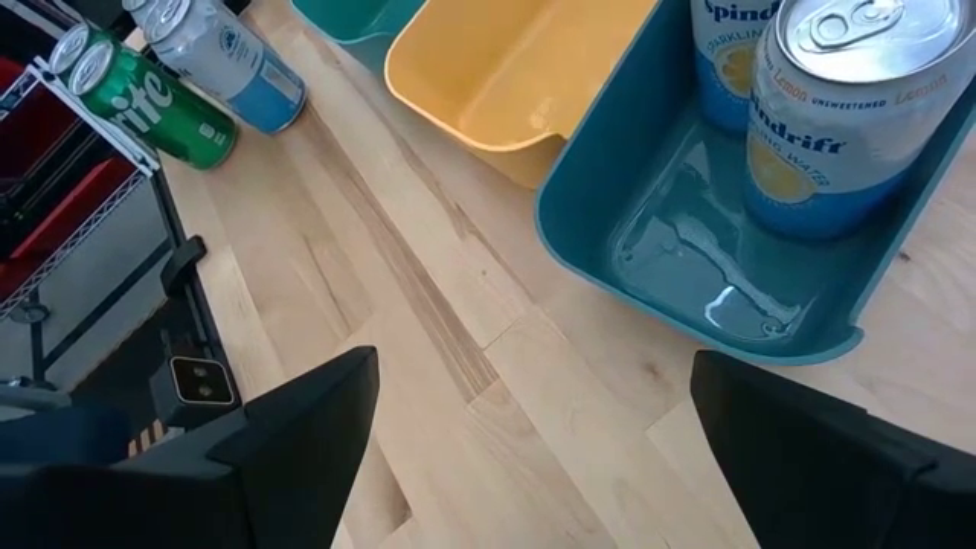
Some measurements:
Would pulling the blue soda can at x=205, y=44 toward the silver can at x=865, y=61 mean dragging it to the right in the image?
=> Yes
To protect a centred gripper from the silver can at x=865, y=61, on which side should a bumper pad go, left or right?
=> Right
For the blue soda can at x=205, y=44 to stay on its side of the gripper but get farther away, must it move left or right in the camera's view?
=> Left
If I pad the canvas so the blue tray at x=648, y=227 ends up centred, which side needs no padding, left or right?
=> Left
